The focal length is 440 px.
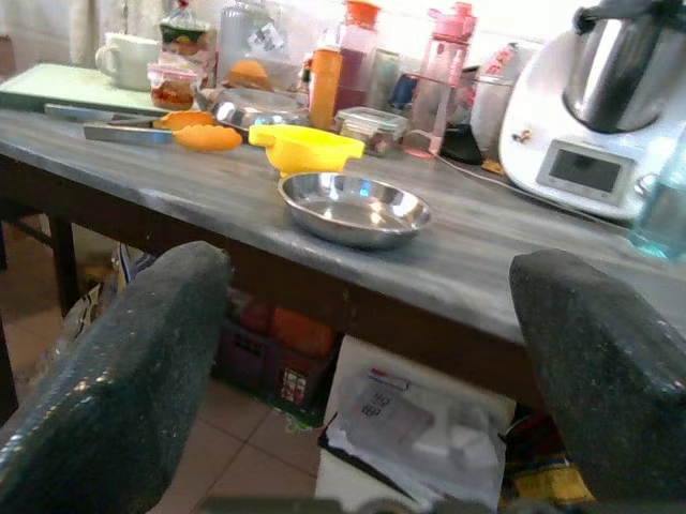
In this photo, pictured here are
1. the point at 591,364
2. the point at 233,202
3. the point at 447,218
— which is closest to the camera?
the point at 591,364

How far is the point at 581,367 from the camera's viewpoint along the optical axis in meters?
0.074

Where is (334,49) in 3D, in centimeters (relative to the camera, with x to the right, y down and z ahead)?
(-1.1, -33.8, 73.1)

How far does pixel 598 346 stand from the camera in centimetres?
6.9

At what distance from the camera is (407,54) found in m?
0.946

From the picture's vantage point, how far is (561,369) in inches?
3.18

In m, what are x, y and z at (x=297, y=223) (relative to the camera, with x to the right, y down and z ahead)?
(-0.042, -0.025, 0.412)

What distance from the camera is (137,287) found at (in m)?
0.074

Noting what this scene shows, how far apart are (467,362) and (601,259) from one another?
0.245 metres

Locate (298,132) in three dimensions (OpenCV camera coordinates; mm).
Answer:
(-56, -153, 564)

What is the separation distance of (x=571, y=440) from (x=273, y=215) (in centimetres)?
36.8

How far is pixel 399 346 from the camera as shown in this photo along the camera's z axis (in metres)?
0.394

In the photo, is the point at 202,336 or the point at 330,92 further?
the point at 330,92

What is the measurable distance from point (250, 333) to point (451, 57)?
0.770 m

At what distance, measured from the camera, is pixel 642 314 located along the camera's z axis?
0.219 ft

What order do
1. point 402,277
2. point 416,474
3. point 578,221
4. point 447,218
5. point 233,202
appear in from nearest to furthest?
point 402,277, point 233,202, point 447,218, point 578,221, point 416,474

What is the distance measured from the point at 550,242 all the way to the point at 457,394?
1.580 ft

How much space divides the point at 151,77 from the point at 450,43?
19.68 inches

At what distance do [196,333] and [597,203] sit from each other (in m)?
0.683

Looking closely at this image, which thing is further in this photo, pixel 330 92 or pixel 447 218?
pixel 330 92

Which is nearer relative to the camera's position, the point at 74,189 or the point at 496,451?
the point at 74,189

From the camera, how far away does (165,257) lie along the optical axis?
90 mm

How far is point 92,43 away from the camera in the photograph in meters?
1.168
